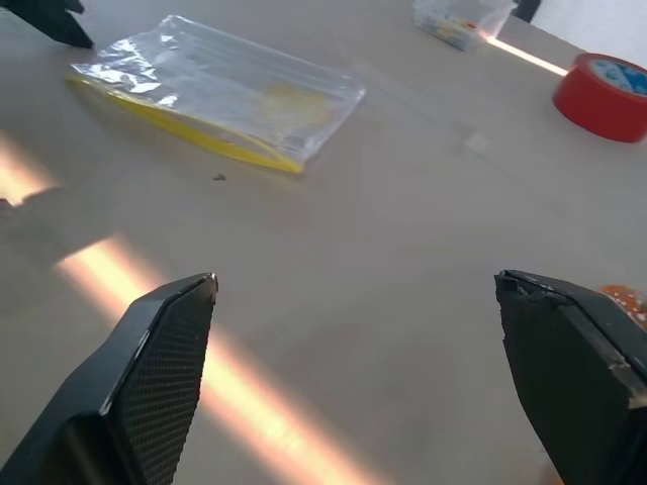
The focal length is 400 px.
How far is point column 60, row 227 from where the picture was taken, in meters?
around 0.239 meters
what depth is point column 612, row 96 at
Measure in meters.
around 0.400 meters
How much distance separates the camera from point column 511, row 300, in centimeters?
around 9.1 centimeters
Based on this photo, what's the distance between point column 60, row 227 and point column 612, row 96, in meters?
around 0.503 meters
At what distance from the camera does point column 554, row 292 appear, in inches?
around 3.0 inches
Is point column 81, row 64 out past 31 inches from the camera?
no
